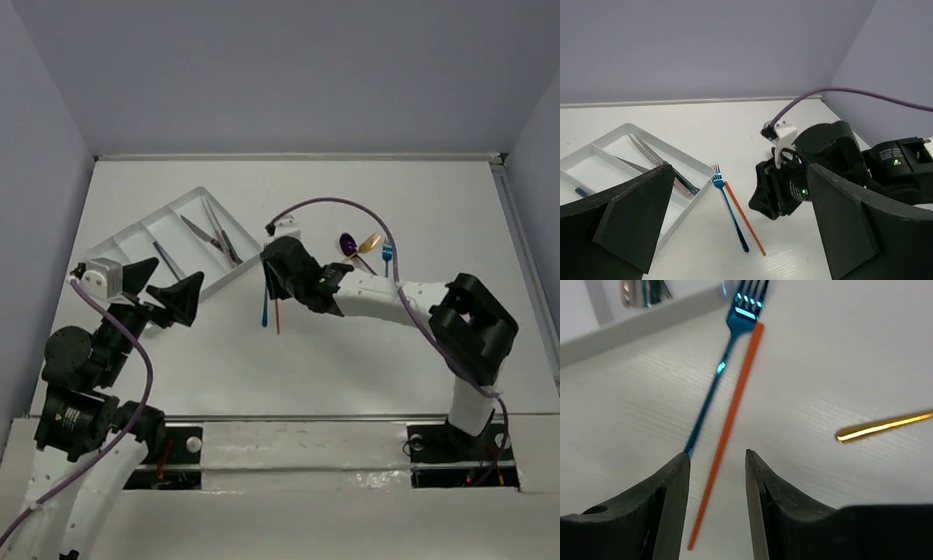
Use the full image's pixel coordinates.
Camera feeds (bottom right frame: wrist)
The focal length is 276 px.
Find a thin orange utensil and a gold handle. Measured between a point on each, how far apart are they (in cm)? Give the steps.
Thin orange utensil: at (729, 417), depth ~ 21.6 cm
Gold handle: at (888, 426), depth ~ 20.7 cm
Difference across the image ~ 12.2 cm
Depth difference = 21.6 - 20.7 = 0.9 cm
Straight-line distance = sqrt(difference across the image**2 + depth difference**2) = sqrt(12.2**2 + 0.9**2) = 12.2 cm
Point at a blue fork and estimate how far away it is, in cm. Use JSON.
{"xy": [718, 368], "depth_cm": 21.6}
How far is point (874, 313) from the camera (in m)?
0.208
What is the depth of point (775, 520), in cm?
6.4
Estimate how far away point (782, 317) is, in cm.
21.3
